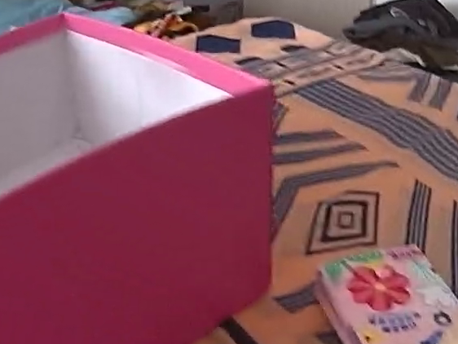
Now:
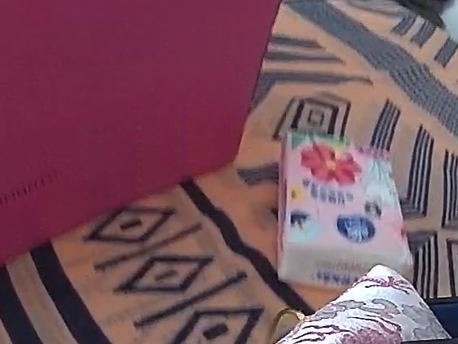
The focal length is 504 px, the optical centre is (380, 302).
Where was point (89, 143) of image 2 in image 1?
[116, 317]
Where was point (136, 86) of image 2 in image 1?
[147, 254]
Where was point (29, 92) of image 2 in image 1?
[42, 290]
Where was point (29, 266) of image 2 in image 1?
out of view
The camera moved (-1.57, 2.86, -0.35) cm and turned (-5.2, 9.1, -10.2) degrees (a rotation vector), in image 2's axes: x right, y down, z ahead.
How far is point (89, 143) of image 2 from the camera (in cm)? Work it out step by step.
Same point in image 1: (116, 317)
Lens distortion: too large to triangulate
Estimated depth ≈ 15.4 cm
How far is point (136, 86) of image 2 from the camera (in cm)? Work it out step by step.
Same point in image 1: (147, 254)
Lens distortion: too large to triangulate
Estimated depth ≈ 15.2 cm
